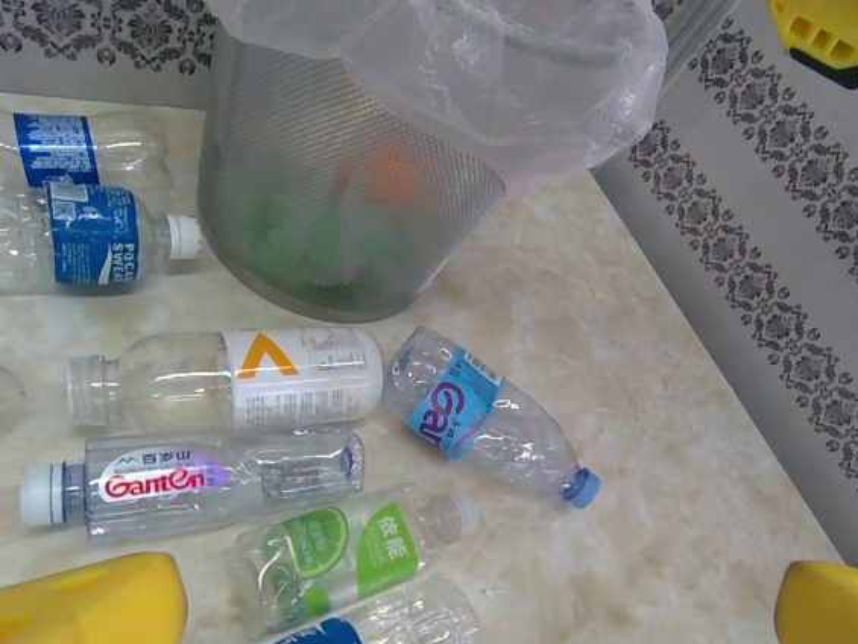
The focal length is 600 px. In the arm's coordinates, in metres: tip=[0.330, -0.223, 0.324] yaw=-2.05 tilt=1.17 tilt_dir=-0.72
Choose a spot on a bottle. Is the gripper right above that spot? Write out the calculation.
Bottle: at (149, 486)
Where the gripper would land: below the image
Error right in the image ≈ -0.058 m
Error up in the image ≈ 0.111 m
Image right, in the arm's axes = (cos(yaw), sin(yaw)) = (cos(-2.05), sin(-2.05)) = (-0.461, -0.887)
Image up, in the arm's axes = (-sin(yaw), cos(yaw)) = (0.887, -0.461)
Move = error right * image right + error up * image up = -0.058 * (-0.461, -0.887) + 0.111 * (0.887, -0.461) = (0.125, 0.000) m
Goal = tip + move = (0.330, -0.223) + (0.125, 0.000) = (0.455, -0.223) m
Distance to move = sqrt(0.125^2 + 0.000^2) = 0.125 m
Lined up (within 0.02 m)? 0.125 >= 0.02, so no
